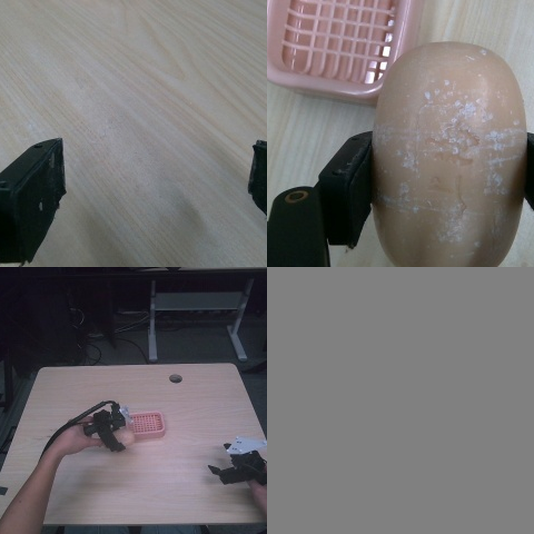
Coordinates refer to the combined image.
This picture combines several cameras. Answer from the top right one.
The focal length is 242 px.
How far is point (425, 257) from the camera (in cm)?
7.5
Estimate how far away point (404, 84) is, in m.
0.078
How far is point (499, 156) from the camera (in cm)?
7.6
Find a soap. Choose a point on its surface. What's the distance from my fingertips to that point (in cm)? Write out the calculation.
Where the fingertips would meet: at (445, 149), depth ≈ 11.4 cm
Soap: at (448, 150), depth ≈ 7.3 cm
Forward = object depth - fingertip depth = 7.3 - 11.4 = -4.1 cm
Right of the fingertips ≈ -0.2 cm
Down from the fingertips ≈ -0.2 cm
Distance = √(forward² + right² + down²) = √((-4.1)² + (-0.2)² + (-0.2)²) = 4.1 cm
